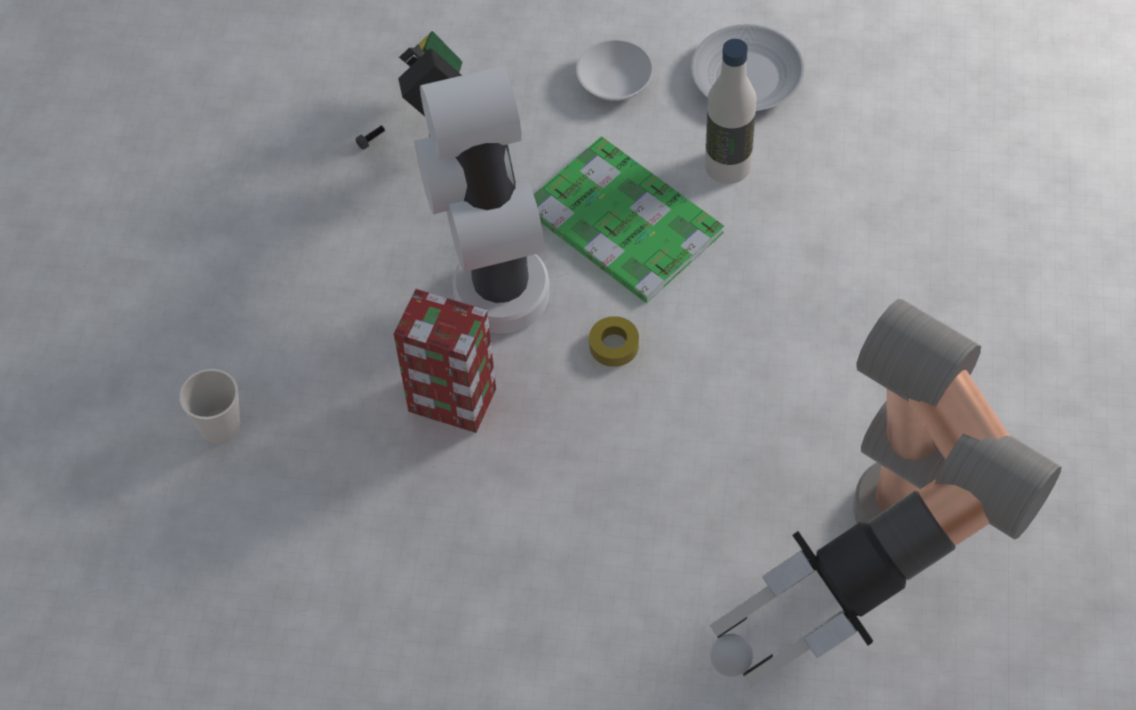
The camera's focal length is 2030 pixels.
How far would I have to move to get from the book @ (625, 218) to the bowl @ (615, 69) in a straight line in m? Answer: 0.25 meters
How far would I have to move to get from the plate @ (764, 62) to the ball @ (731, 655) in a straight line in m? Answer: 0.99 meters
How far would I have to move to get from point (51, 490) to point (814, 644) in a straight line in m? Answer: 0.96 meters
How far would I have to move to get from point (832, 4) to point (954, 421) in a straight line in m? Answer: 0.97 meters
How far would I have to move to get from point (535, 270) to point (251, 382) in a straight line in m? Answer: 0.37 meters
